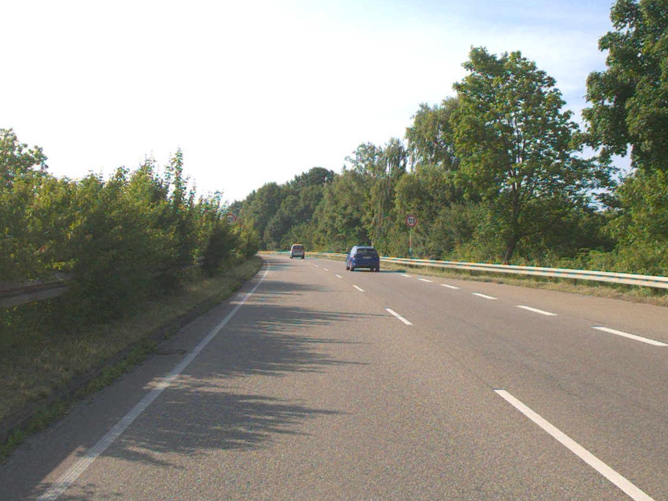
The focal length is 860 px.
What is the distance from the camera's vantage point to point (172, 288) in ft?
67.2

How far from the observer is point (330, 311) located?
19746 millimetres

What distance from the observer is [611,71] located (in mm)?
27141

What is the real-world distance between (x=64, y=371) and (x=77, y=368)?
10.6 inches

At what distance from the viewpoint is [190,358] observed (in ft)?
38.2

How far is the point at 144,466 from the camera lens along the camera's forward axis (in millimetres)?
6019

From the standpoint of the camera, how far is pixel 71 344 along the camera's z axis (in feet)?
35.7

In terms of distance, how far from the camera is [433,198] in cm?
5980

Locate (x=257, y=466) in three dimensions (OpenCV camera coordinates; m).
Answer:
(-0.54, 1.44, 6.00)

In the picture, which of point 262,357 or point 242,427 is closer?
point 242,427

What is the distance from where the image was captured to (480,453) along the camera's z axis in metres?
6.50

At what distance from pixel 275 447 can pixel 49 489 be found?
1.84 meters

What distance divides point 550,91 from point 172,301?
87.3 ft

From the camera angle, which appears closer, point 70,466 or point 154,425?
point 70,466

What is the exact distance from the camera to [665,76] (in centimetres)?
2469

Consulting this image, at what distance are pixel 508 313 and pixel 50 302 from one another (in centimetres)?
1168

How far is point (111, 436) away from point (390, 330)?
9.23 meters

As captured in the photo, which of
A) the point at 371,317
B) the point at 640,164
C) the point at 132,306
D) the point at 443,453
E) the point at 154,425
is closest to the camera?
the point at 443,453

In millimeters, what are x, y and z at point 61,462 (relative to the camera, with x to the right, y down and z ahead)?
(-1934, 1436, 6101)

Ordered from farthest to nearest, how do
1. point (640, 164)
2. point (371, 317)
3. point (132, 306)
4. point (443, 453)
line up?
1. point (640, 164)
2. point (371, 317)
3. point (132, 306)
4. point (443, 453)

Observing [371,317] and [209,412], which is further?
[371,317]

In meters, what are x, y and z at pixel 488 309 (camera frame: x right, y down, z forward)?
(3.78, 1.38, 21.01)

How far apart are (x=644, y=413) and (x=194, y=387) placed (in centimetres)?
460
